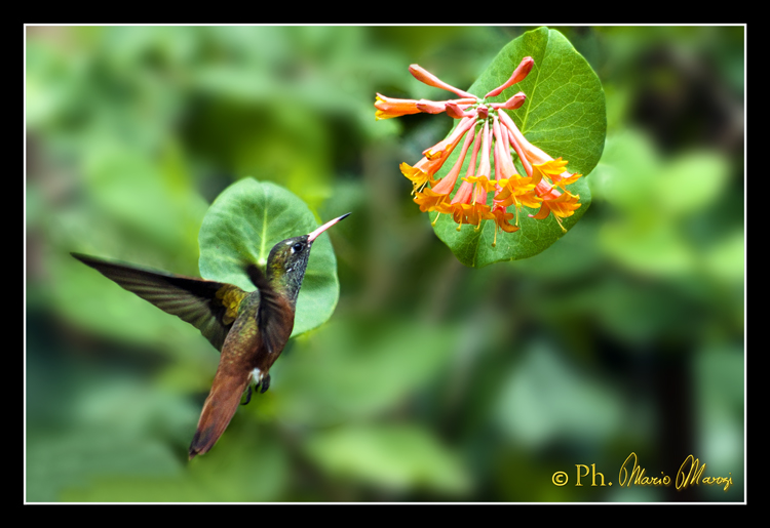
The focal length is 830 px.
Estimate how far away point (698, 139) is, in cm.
38.8
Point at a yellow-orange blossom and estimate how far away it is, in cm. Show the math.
Pixel: (479, 175)
Opposite edges: (377, 95), (564, 229)
Size in pixels = sqrt((564 - 377)**2 + (229 - 95)**2) = 230 px
Physical size ~ 7.2 cm
Depth = focal length * physical size / size in pixels = 830 * 7.2 / 230 = 26.0 cm
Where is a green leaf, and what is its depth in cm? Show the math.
Pixel: (543, 126)
Opposite edges: (498, 261), (566, 38)
Size in pixels = sqrt((566 - 498)**2 + (261 - 38)**2) = 233 px
Physical size ~ 7.9 cm
Depth = focal length * physical size / size in pixels = 830 * 7.9 / 233 = 28.1 cm
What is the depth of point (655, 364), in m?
0.390
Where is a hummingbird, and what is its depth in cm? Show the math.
Pixel: (227, 320)
Opposite edges: (190, 459), (278, 242)
Size in pixels = sqrt((278 - 190)**2 + (459 - 242)**2) = 234 px
Physical size ~ 7.8 cm
Depth = focal length * physical size / size in pixels = 830 * 7.8 / 234 = 27.7 cm
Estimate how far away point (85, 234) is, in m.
0.415
